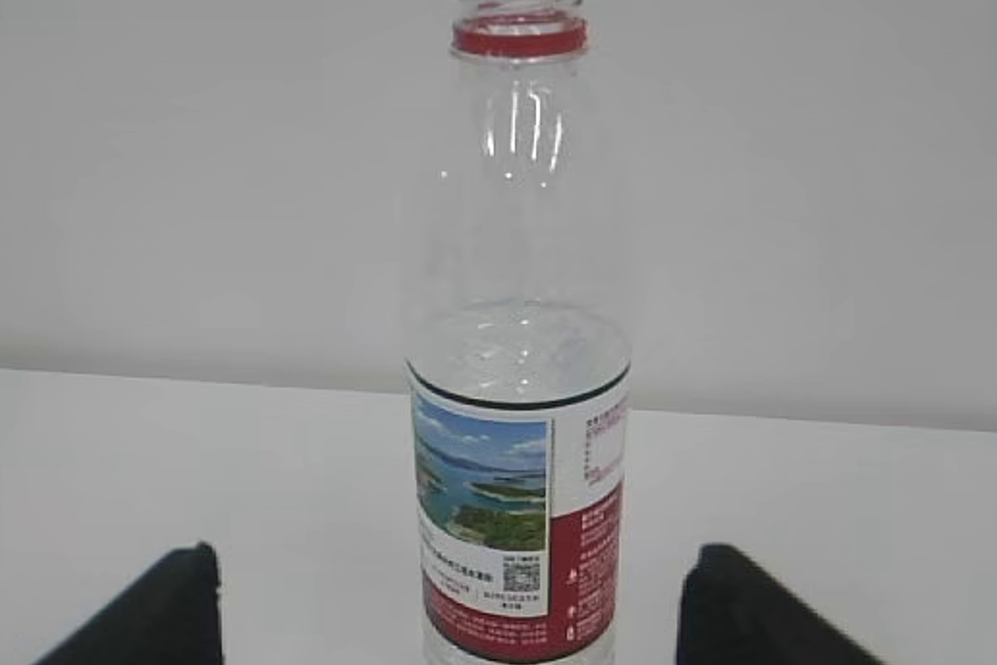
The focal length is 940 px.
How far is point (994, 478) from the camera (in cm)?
41.8
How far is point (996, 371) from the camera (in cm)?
45.9
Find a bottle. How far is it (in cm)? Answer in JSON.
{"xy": [517, 349], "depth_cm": 23.9}
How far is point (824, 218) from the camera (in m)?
0.435
